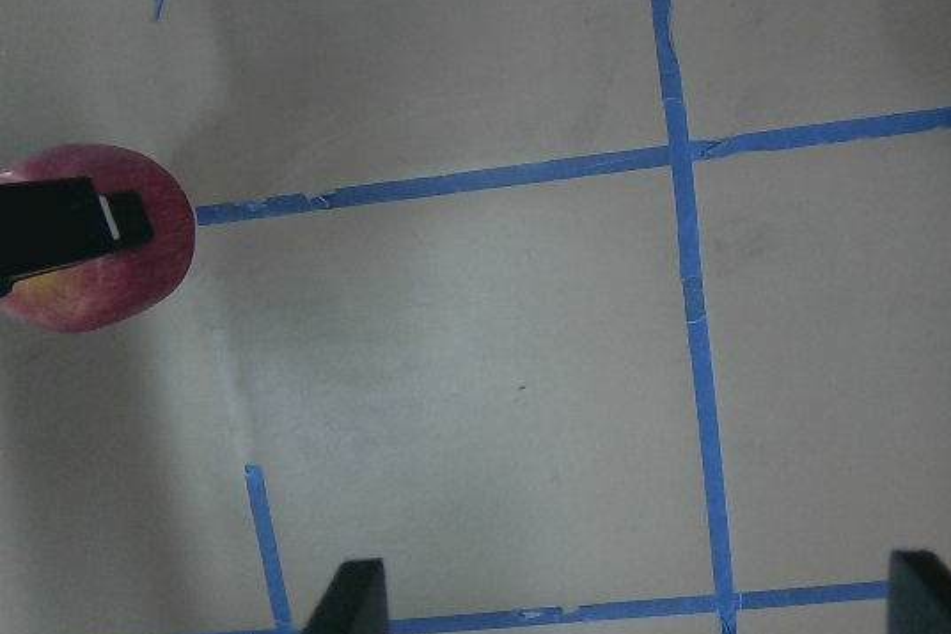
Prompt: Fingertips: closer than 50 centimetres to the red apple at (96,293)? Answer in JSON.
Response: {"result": true}

